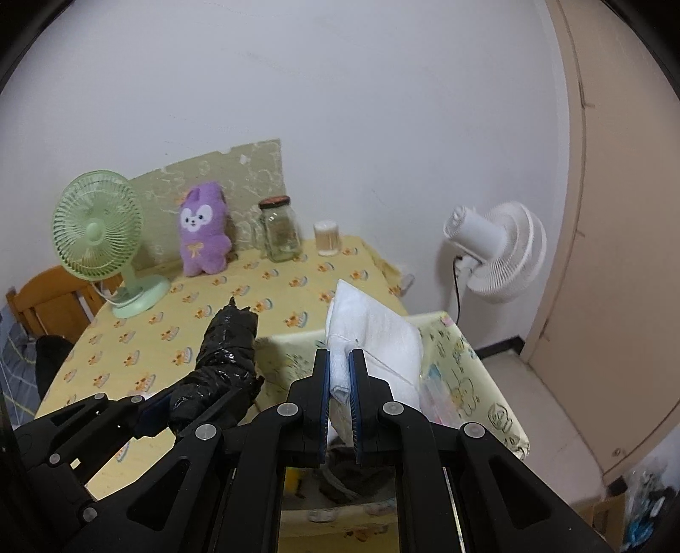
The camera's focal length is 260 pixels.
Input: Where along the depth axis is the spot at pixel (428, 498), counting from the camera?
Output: Around 42 millimetres
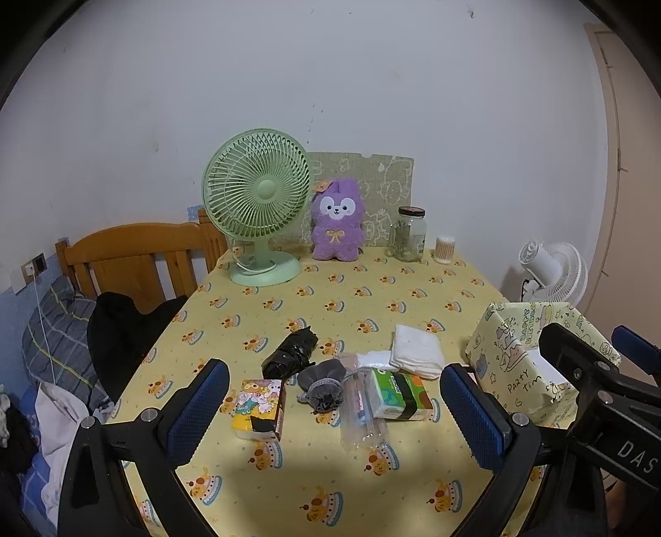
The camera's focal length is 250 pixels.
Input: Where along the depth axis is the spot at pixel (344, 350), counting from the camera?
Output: Around 364 millimetres
